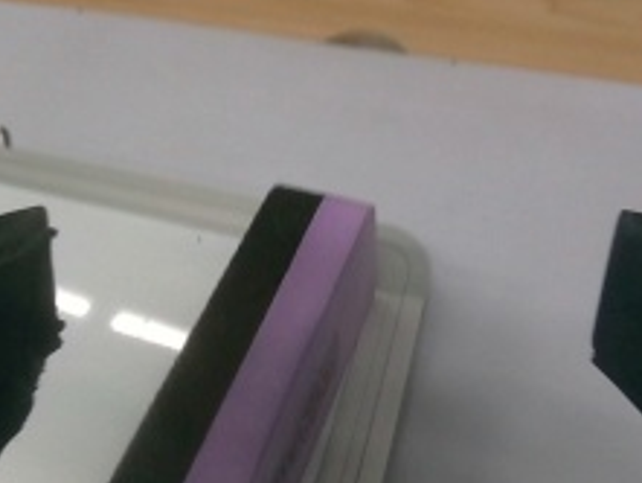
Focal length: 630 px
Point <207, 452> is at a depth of 13 cm.
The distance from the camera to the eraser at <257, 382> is 14 cm.
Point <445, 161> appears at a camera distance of 25 cm.
